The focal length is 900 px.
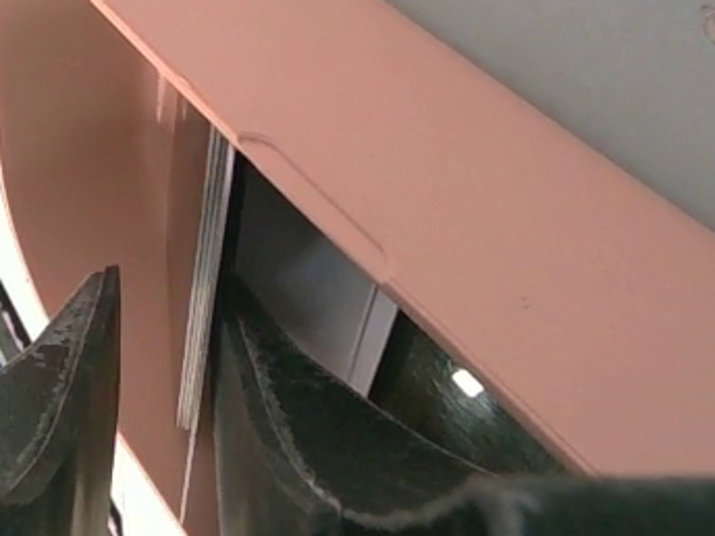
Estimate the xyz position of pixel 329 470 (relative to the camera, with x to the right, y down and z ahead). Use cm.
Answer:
(-0.3, 1.6, 7.5)

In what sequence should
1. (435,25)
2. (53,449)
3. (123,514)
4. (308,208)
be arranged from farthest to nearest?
(123,514)
(435,25)
(308,208)
(53,449)

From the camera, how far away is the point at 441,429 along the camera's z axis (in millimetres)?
166

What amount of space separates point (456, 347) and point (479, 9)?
58 millimetres

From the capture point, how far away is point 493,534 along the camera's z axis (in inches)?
1.36

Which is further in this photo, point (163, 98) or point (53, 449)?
point (163, 98)

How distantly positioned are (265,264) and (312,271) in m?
0.01

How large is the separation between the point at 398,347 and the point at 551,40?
0.07m

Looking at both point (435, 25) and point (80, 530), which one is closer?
point (80, 530)

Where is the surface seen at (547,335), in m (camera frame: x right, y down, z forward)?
(0.018, 0.006, 0.094)

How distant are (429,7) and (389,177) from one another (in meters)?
0.04

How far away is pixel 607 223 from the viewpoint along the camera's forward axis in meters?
0.11

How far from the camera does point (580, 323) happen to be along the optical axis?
3.80 inches

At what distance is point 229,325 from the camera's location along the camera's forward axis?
4.62 inches

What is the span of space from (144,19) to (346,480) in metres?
0.07

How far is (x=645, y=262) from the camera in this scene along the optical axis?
10.6cm

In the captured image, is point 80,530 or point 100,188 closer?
point 80,530

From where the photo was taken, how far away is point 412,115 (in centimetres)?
11.5

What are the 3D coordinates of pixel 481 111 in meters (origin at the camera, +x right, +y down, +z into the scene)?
(0.015, -0.020, 0.119)

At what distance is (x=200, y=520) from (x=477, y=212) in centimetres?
11.5

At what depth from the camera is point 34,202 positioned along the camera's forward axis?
18.8cm

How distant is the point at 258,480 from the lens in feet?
0.26

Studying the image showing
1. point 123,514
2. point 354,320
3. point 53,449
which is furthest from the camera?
point 123,514
